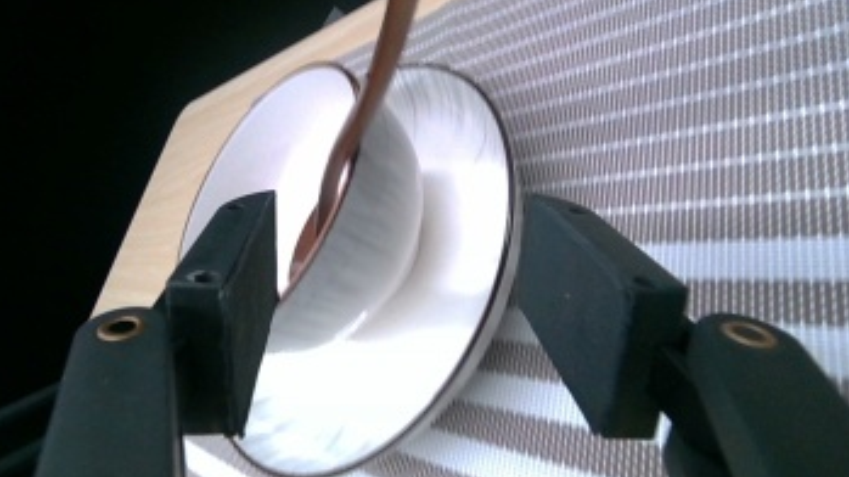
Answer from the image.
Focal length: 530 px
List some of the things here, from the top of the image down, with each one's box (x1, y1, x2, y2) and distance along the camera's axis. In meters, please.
white saucer: [182, 66, 521, 477]; 0.220 m
white cup: [182, 66, 423, 353]; 0.245 m

